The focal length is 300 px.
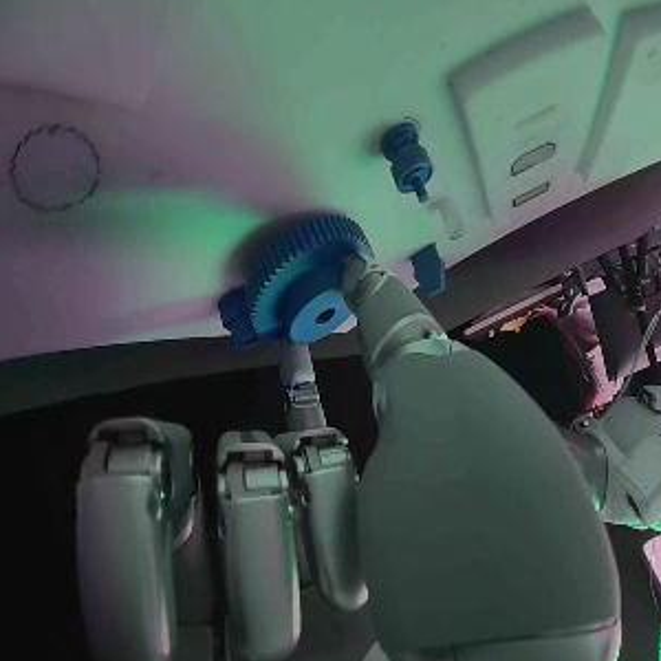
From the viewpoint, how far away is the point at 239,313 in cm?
14.7

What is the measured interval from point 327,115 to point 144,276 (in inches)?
3.23

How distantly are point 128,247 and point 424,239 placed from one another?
157 millimetres

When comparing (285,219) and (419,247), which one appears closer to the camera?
(285,219)

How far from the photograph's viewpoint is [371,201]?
13.0 centimetres

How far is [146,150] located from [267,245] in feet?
0.218

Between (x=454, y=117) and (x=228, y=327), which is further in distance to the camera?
(x=228, y=327)

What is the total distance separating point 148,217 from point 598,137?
19.3 cm

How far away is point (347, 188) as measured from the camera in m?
0.116

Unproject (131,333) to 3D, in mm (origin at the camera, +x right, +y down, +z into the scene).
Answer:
(-103, -3, 138)

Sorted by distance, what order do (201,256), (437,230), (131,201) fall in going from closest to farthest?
(131,201) < (201,256) < (437,230)

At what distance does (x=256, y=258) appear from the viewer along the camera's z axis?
0.133 m

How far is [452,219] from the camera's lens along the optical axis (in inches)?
5.63

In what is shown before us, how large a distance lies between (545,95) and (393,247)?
110 mm

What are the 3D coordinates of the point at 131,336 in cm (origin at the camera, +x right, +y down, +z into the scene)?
(-10.5, -0.2, 14.0)

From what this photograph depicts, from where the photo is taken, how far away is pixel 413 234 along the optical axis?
172mm

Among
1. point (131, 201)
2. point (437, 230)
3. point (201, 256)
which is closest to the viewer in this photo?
point (131, 201)

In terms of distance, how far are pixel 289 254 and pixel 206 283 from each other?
4.3 cm

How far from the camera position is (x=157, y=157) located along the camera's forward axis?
71 millimetres

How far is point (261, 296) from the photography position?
0.418ft

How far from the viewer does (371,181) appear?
0.118 meters

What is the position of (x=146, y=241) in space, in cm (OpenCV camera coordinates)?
(-6.4, -2.7, 9.4)
